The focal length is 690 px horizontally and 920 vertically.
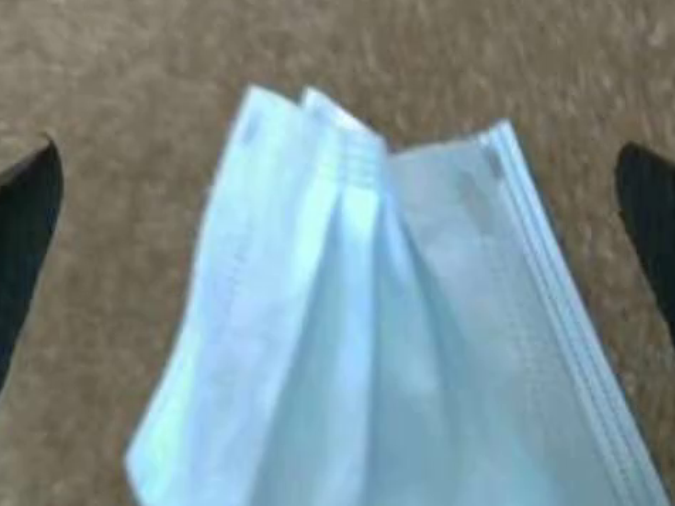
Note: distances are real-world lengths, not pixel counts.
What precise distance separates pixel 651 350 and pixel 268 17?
114 millimetres

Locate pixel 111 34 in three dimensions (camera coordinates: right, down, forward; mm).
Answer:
(-67, -48, 192)

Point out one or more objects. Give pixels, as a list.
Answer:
- pale blue face mask [399,372]

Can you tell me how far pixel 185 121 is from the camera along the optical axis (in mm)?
183

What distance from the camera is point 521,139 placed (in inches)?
6.61

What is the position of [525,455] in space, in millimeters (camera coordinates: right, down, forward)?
(37, 30, 141)

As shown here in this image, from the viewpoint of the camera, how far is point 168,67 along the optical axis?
0.614 ft

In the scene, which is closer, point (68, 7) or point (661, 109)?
point (661, 109)

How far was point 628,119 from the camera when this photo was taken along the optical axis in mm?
165

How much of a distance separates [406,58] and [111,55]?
0.085 metres

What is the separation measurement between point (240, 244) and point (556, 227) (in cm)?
7.4

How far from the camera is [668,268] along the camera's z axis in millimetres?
111

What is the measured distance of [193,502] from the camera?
147 mm

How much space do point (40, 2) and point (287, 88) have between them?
3.31 inches

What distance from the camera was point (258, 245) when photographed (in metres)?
0.149

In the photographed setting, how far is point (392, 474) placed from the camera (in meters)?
0.137

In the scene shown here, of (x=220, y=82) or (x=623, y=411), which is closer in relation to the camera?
(x=623, y=411)
